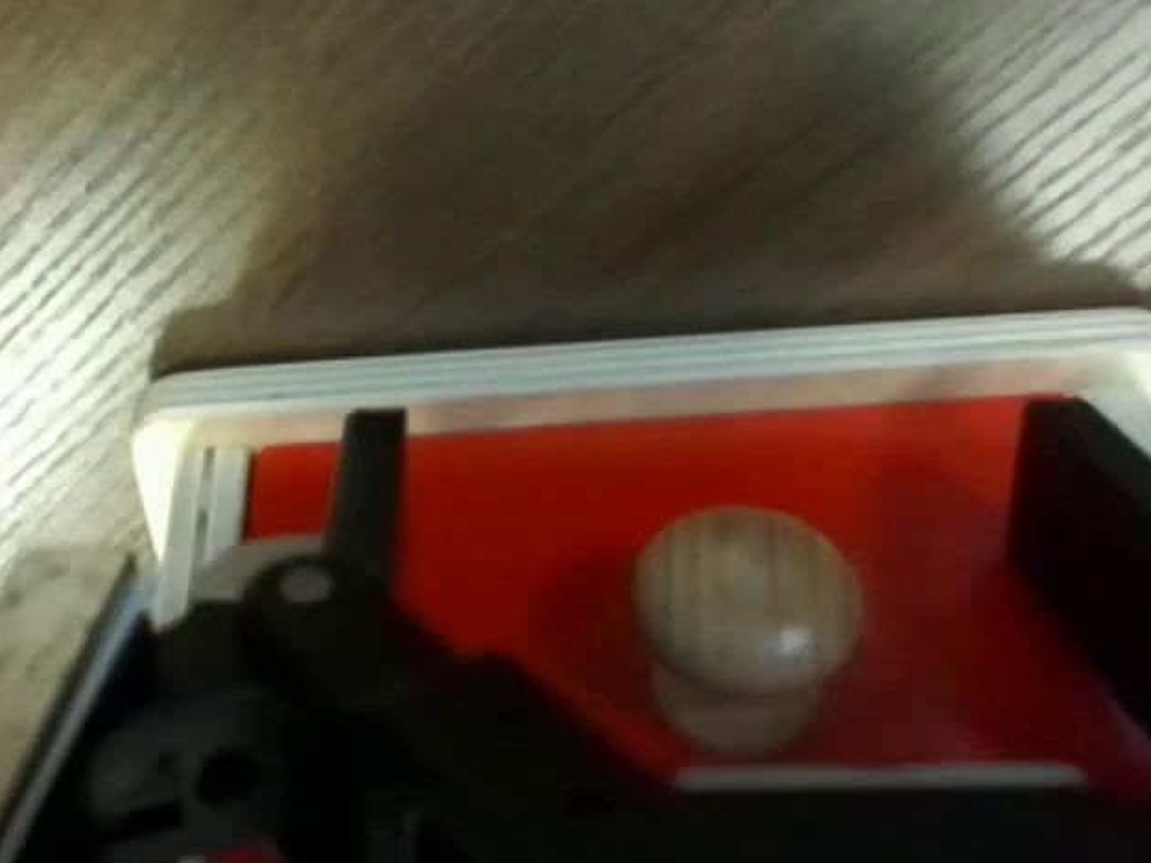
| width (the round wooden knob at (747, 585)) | 2.5 centimeters |
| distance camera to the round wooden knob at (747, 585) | 15.1 centimeters |
